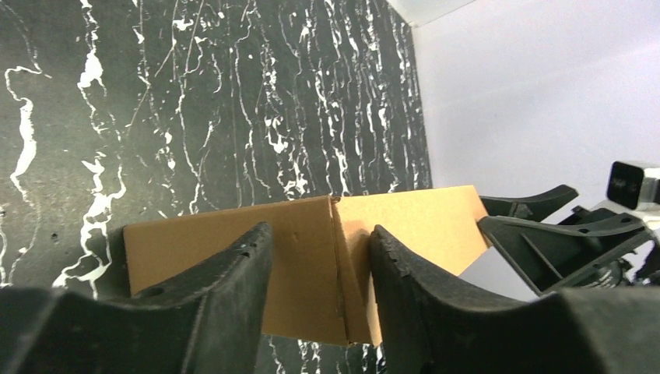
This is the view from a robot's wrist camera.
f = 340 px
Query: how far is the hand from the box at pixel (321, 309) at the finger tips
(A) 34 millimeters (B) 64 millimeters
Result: A
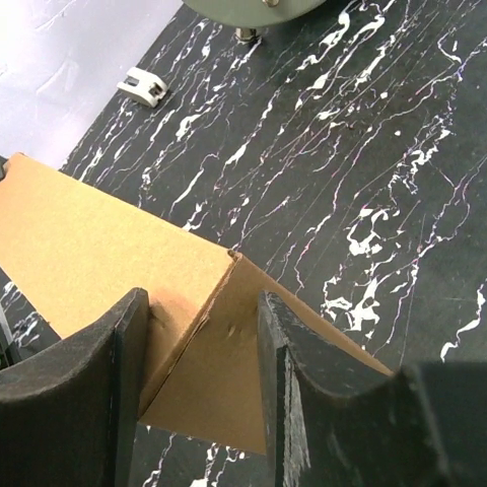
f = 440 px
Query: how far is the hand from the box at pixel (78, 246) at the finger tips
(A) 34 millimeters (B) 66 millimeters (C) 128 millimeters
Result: B
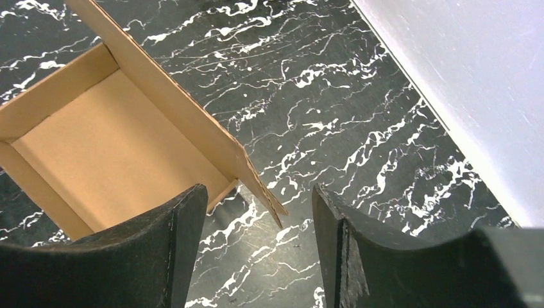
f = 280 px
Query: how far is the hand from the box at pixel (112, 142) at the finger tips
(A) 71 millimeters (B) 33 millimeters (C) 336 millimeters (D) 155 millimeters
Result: C
